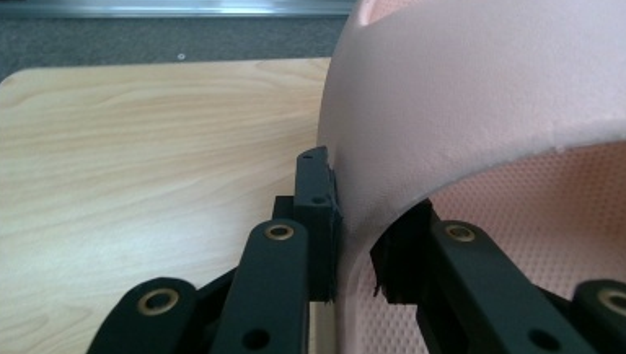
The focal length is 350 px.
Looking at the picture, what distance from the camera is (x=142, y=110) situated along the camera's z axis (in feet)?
0.979

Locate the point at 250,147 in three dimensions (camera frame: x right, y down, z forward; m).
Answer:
(-0.056, -0.026, 0.314)

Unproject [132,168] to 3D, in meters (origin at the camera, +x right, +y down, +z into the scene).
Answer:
(-0.144, -0.007, 0.280)

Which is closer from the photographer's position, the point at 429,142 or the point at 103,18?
the point at 429,142

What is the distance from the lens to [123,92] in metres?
0.299

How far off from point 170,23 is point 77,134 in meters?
0.974

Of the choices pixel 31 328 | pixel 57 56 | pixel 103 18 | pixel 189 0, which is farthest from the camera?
pixel 189 0

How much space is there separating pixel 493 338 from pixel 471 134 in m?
0.034

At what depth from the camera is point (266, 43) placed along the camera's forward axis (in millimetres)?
1190

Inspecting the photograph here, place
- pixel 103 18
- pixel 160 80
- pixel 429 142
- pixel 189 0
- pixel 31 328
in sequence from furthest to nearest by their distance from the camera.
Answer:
pixel 189 0 > pixel 103 18 > pixel 160 80 > pixel 31 328 > pixel 429 142

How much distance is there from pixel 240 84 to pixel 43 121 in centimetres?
16.2

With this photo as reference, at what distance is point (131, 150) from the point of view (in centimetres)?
28.5

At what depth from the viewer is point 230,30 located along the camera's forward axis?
1.162 metres

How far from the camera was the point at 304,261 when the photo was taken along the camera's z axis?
0.065 m

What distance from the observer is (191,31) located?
1.114 m

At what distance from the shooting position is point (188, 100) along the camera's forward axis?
31.2 cm

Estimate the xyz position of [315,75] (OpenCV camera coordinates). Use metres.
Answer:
(0.002, -0.103, 0.359)

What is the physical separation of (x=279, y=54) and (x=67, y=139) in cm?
100.3

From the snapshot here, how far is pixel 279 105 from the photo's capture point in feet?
1.103

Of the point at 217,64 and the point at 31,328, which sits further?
the point at 217,64

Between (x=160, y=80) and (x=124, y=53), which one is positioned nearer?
(x=160, y=80)

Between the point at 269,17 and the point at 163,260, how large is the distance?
3.777 feet

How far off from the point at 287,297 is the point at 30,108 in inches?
12.47
